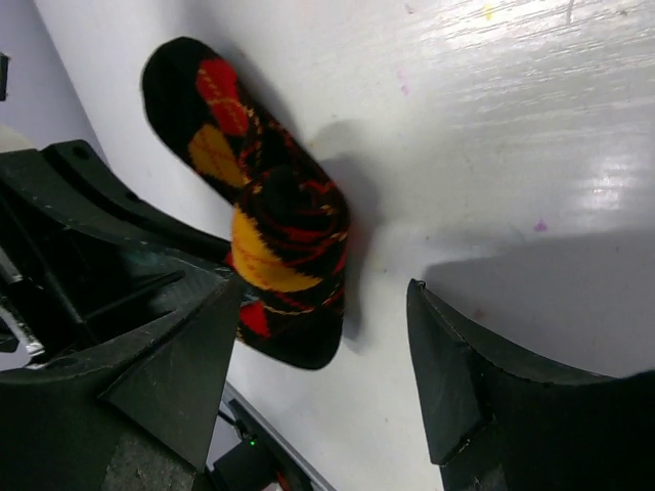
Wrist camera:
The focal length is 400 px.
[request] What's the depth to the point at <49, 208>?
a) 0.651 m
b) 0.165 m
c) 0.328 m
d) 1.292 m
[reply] b
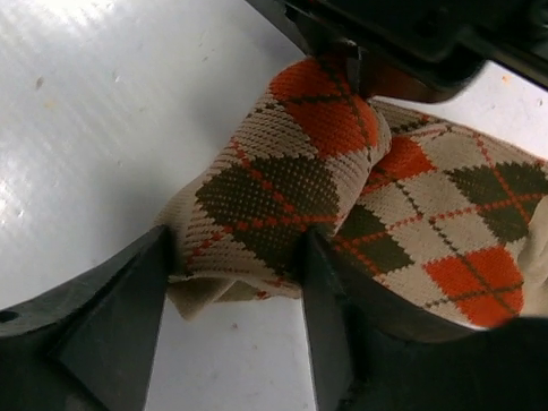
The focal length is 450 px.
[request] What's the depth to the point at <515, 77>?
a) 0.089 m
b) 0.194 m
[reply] b
